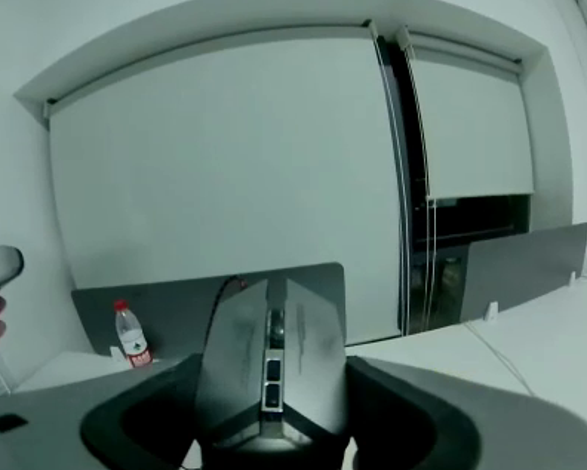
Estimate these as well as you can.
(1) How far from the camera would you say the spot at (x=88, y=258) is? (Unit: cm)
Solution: I'd say 63.5 centimetres.
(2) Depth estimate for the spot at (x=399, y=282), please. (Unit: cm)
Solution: About 70.6 centimetres.
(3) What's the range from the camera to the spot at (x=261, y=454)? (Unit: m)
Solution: Maybe 0.063 metres.
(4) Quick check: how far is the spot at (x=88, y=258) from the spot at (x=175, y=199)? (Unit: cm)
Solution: It comes to 44.4 centimetres.
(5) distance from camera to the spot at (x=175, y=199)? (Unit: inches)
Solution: That's 24.9 inches.
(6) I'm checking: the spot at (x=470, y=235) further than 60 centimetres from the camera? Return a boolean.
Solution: true
